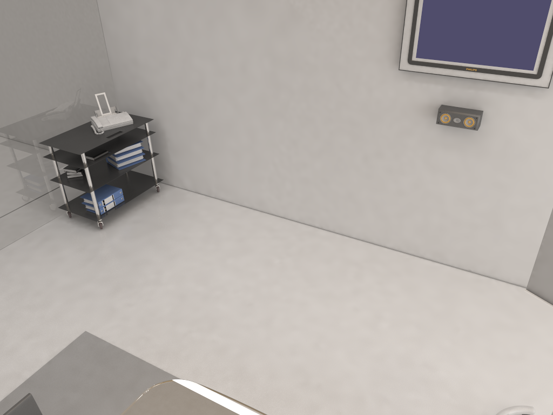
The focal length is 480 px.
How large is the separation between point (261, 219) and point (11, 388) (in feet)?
8.53

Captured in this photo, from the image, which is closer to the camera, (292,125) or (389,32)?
(389,32)

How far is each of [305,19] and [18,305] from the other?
3283 millimetres

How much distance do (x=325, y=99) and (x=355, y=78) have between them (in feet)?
1.07

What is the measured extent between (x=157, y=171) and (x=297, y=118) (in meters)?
2.08

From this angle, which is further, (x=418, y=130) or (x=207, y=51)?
(x=207, y=51)

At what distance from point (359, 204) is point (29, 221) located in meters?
3.24

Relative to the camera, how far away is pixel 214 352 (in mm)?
3439

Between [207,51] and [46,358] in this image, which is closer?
[46,358]

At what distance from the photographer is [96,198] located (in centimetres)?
480

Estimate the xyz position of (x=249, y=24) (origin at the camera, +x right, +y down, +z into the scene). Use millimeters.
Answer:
(-234, -1566, 4103)

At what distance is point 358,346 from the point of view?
3.46m

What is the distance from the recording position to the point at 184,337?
356cm

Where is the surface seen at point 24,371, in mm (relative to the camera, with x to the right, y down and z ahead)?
(-1750, 1139, 3327)

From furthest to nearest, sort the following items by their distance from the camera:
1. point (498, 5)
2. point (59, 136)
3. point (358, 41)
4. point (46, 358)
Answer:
point (59, 136)
point (358, 41)
point (46, 358)
point (498, 5)

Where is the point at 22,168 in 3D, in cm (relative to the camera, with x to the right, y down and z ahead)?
(-241, -37, 456)

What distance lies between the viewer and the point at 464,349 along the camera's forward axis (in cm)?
342

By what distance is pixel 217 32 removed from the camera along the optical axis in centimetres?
430

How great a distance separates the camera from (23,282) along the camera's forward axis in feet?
13.6

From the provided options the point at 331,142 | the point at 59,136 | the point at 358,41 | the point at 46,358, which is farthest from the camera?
the point at 59,136

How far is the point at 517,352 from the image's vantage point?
3389 millimetres

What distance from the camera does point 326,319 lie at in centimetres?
369

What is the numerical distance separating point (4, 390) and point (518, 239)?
3.90 metres
